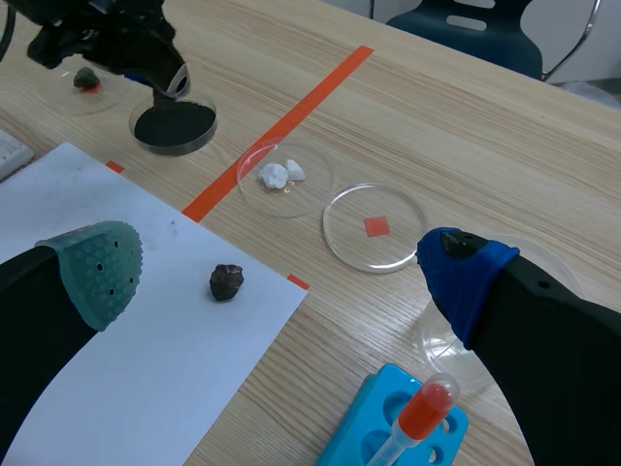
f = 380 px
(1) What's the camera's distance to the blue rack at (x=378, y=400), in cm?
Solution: 19.5 cm
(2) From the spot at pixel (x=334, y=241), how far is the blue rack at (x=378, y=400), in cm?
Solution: 15.9 cm
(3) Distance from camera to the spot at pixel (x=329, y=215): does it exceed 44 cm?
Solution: No
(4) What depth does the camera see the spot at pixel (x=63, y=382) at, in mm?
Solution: 263 mm
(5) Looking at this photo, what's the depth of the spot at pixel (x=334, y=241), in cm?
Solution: 33.1 cm
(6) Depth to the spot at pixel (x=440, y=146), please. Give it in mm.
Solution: 397 mm
